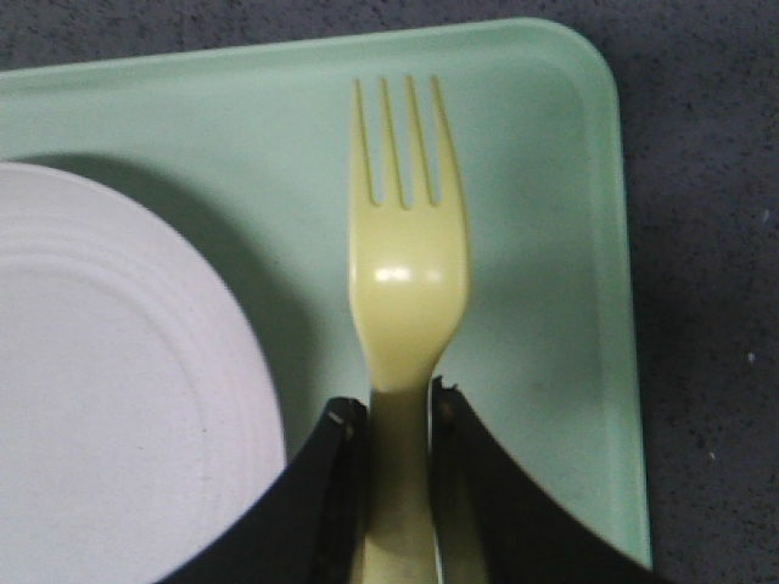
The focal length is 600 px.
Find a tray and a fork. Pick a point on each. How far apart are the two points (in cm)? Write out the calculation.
Tray: pixel (225, 139), depth ≈ 23.4 cm
Fork: pixel (409, 262), depth ≈ 11.5 cm
Gap across the image ≈ 8.4 cm
Depth gap = 23.4 - 11.5 = 11.9 cm
Straight-line distance = sqrt(gap across the image^2 + depth gap^2) = sqrt(8.4^2 + 11.9^2) = 14.6 cm
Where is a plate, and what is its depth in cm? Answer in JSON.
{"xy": [141, 438], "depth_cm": 23.0}
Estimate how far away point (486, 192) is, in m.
0.224
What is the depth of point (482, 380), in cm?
22.0
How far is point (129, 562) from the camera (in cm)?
22.8
